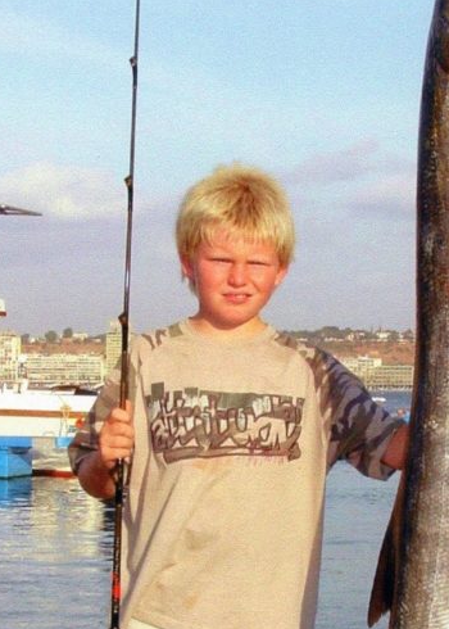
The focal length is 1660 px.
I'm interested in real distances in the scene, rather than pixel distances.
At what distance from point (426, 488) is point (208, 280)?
82cm

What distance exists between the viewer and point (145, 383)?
406cm

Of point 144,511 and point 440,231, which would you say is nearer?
point 440,231

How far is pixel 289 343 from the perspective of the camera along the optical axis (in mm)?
4197

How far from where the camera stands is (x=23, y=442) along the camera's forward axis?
4031cm

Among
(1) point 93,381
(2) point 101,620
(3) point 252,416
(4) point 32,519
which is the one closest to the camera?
(3) point 252,416

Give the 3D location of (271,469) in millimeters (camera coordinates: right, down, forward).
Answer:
(112, 370, 3971)

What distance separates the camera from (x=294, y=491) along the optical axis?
3.98m

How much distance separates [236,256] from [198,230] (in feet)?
0.37

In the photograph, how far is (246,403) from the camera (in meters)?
4.00

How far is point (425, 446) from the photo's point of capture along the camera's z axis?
3.53 meters

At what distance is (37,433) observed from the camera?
1573 inches

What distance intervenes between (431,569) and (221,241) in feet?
3.17

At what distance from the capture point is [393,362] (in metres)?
10.6

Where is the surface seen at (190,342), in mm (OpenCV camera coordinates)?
(-84, 68, 4109)

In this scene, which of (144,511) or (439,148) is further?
(144,511)

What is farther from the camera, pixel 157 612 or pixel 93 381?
pixel 93 381

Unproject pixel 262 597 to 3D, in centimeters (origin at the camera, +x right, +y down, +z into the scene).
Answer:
(9, 67, 391)

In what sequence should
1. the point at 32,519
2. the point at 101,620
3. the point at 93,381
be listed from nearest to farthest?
the point at 101,620 → the point at 32,519 → the point at 93,381

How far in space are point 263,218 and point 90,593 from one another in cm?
1626

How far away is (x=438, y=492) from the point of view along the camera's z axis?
352 centimetres

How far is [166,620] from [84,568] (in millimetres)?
18960

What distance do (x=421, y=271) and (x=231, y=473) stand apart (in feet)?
2.52
